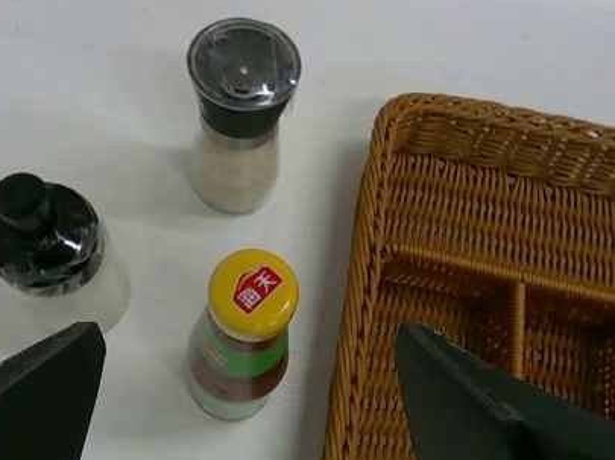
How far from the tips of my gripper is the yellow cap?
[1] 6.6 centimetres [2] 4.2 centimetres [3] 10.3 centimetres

1

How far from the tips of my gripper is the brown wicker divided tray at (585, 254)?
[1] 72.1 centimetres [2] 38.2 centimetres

2

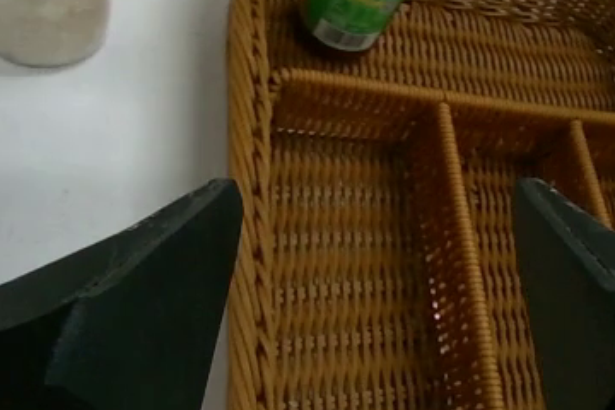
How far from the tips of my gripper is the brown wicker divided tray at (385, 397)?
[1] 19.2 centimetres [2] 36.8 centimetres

1

